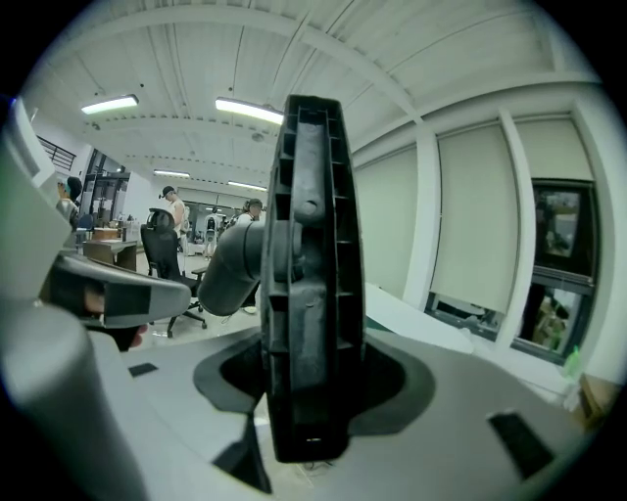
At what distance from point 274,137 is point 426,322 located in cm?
341.1

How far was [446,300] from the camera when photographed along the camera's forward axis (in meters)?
1.420

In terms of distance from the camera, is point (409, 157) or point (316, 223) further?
point (409, 157)

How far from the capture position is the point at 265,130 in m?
2.111

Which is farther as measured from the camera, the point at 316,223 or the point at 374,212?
the point at 374,212

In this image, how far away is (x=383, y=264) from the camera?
190.4 centimetres

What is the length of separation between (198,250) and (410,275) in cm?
586.0

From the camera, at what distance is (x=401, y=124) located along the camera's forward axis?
140.5 cm

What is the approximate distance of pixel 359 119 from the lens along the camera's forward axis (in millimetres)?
1702

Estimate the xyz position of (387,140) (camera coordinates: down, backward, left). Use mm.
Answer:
(-1632, -1732, -1059)

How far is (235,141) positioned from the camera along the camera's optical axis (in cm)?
239.1

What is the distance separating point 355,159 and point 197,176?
196.09 inches

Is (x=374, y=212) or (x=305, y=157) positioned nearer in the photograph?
(x=305, y=157)

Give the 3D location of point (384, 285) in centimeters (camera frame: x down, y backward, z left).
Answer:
(44.4, -184.7, -93.0)

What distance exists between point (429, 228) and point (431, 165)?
0.719 meters

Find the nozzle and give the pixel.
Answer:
(304, 284)

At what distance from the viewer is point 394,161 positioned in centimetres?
183.3

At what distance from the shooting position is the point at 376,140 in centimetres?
191.5
